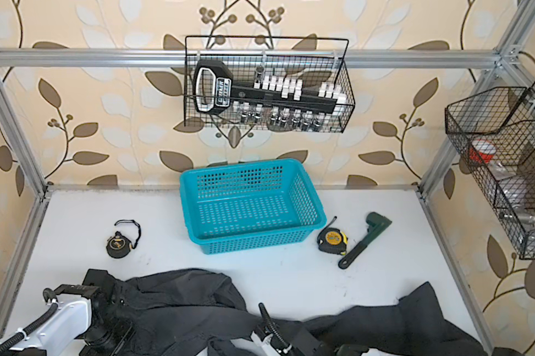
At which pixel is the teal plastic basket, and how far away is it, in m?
(252, 205), 1.192 m
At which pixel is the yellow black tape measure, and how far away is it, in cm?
(332, 240), 107.5 cm
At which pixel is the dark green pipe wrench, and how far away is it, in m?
(377, 223), 1.125 m
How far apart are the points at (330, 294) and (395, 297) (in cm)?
15.3
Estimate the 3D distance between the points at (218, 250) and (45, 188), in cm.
60.3
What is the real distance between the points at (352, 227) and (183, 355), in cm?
58.4
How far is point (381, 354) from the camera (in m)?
0.604
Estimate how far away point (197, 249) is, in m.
1.059
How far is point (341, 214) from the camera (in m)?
1.164
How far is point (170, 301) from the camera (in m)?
0.922
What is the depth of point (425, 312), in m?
0.903
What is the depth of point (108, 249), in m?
1.056
